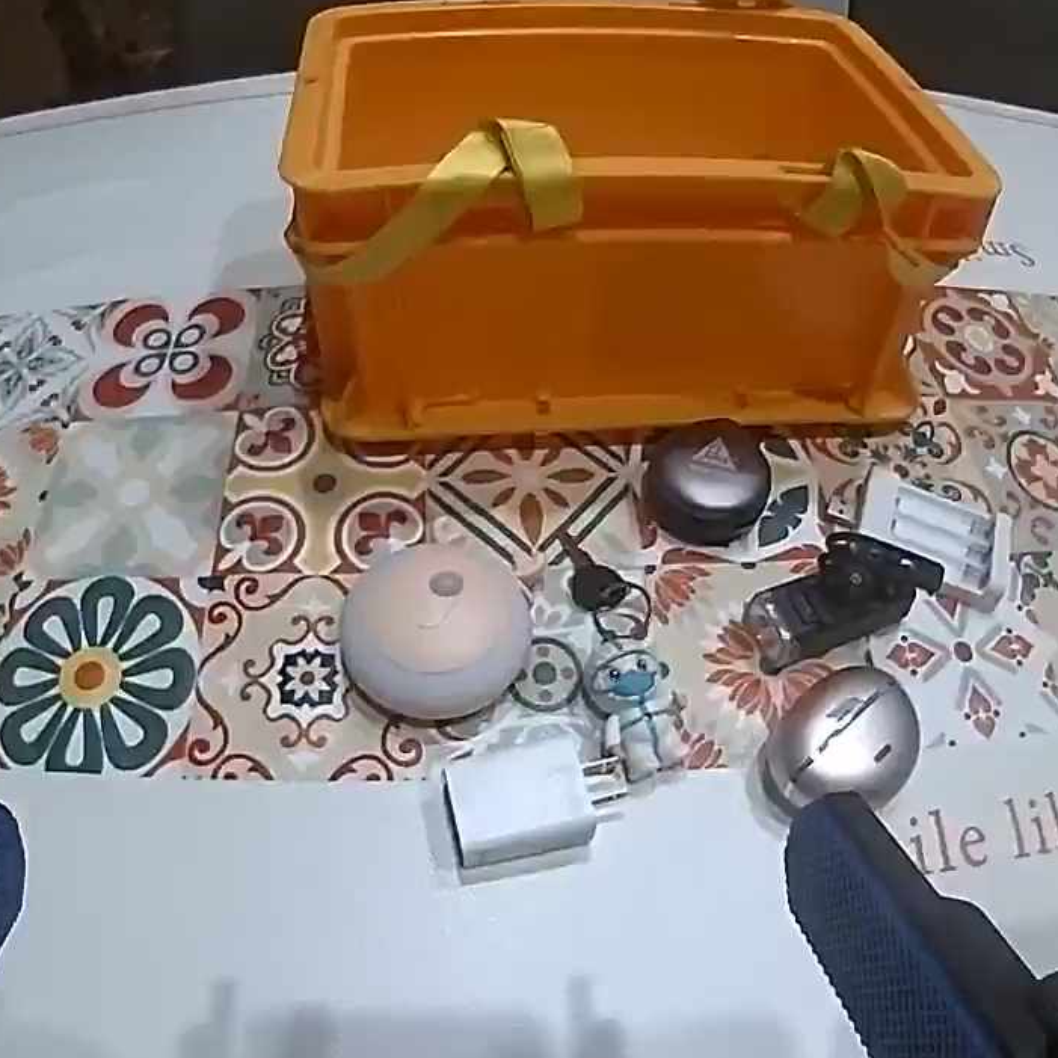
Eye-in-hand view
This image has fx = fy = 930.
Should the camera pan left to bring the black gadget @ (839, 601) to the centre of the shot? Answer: No.
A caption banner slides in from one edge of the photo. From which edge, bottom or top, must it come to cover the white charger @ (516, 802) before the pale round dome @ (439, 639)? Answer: Bottom.
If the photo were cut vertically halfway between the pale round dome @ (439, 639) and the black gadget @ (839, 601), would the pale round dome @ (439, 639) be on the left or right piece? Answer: Left.
